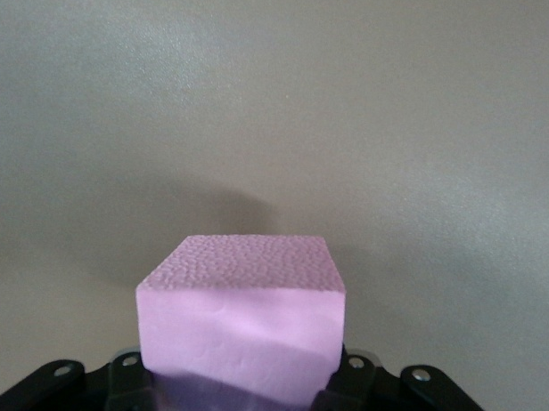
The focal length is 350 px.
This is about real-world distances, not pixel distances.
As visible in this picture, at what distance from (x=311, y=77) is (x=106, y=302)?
0.603 feet

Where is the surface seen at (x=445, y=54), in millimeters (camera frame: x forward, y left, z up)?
(186, -92, 81)

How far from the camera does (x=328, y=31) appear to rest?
0.608 ft

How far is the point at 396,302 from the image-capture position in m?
0.210

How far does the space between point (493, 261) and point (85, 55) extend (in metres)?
0.263

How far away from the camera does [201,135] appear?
0.196 meters

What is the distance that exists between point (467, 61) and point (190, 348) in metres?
0.196

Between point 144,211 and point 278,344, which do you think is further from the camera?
point 144,211

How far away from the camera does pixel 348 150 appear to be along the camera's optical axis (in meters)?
0.195

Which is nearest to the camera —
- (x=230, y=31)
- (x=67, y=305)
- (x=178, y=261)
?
(x=178, y=261)

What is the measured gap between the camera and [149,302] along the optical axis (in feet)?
0.329

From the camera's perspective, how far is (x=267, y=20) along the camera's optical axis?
0.185m

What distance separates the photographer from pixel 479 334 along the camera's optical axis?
0.696 ft

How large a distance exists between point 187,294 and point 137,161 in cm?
12.4

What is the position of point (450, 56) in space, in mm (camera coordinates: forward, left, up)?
(186, -95, 80)

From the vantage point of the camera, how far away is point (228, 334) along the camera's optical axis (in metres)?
0.102

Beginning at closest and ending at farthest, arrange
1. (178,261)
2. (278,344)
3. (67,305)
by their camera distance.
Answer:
1. (278,344)
2. (178,261)
3. (67,305)

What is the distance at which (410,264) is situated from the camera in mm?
206

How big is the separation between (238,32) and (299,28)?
0.033 m

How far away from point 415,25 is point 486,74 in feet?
0.154

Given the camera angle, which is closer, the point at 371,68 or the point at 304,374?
the point at 304,374

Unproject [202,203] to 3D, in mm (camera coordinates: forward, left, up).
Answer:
(203, 42, 1)
